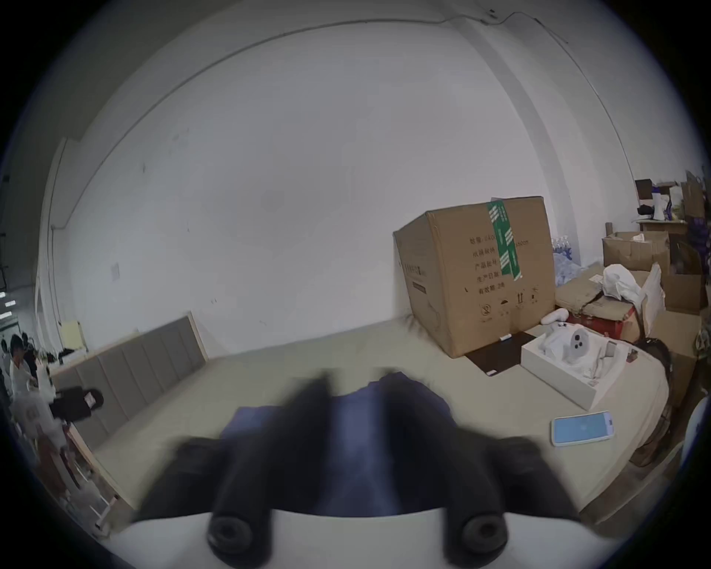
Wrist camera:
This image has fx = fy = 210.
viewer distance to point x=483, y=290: 613 mm
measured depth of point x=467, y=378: 514 mm
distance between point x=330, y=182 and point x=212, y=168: 896 mm
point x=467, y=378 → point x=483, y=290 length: 290 mm
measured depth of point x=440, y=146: 1120 mm
